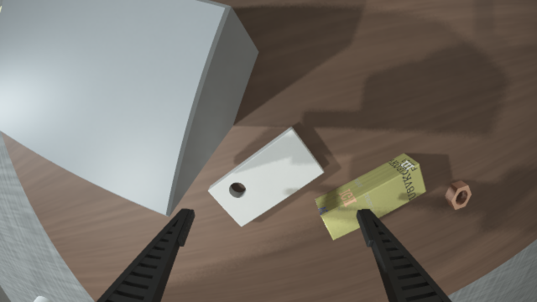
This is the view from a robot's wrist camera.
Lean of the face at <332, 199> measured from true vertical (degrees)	0
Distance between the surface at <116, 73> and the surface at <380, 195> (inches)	5.8
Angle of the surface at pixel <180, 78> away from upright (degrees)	90
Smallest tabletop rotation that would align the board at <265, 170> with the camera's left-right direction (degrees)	37
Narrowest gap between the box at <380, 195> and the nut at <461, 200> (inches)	1.6
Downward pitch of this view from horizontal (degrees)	73
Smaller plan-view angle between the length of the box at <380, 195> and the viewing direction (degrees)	59
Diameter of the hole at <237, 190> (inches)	0.4
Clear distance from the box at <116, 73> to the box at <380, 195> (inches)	2.9
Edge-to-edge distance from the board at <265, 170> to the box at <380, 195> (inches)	0.6
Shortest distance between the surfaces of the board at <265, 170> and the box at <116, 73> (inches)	0.9
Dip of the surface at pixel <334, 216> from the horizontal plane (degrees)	1
